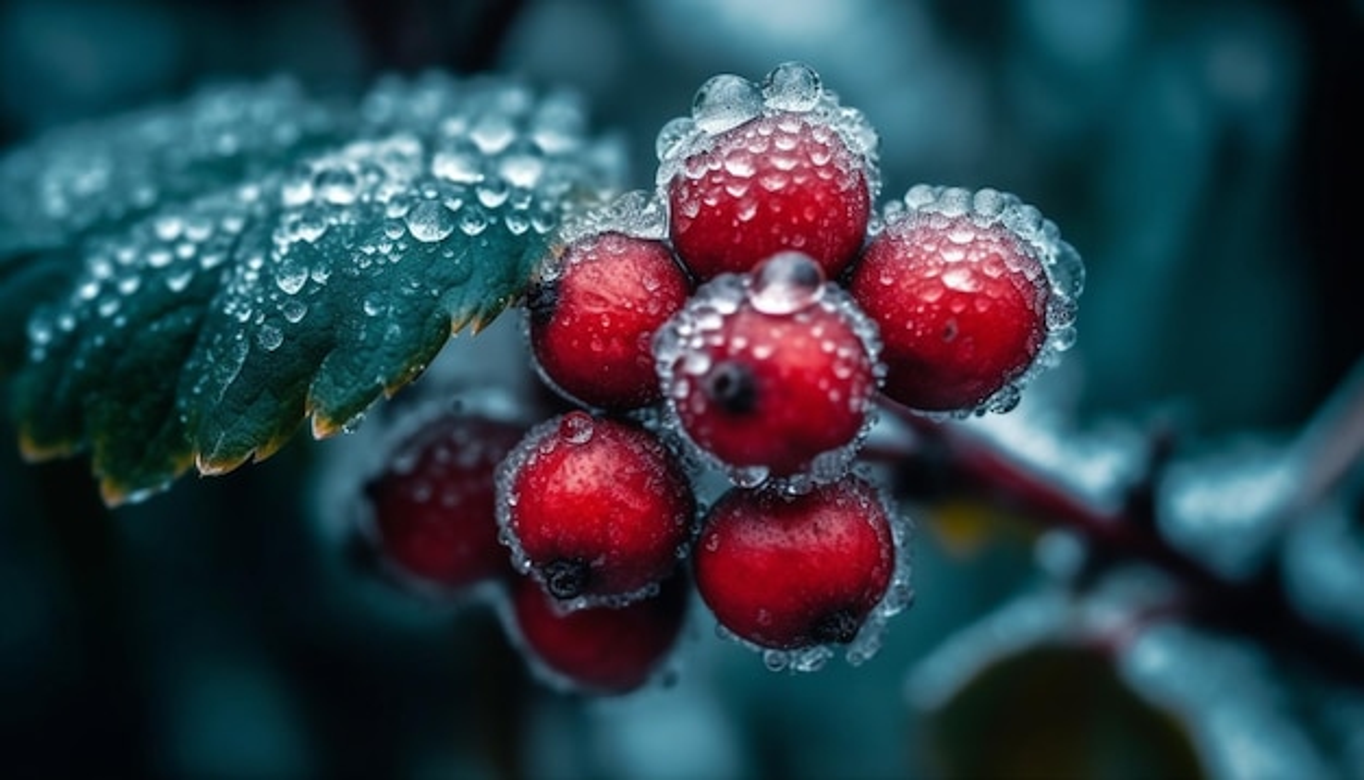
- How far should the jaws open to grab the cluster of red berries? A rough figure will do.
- The cluster of red berries is roughly 3 cm across.
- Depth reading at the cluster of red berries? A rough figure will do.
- The distance from the camera to the cluster of red berries comes out to 9 cm.
